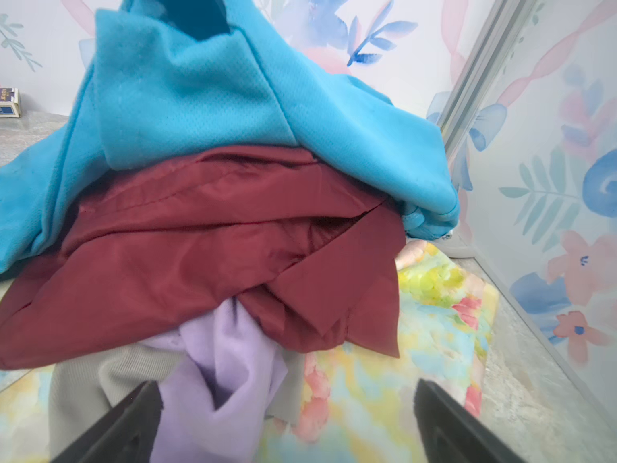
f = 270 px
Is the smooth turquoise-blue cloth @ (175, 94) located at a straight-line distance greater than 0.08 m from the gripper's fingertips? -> Yes
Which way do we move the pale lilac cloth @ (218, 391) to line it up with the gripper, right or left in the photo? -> right
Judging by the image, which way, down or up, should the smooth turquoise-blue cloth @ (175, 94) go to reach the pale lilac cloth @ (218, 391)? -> down
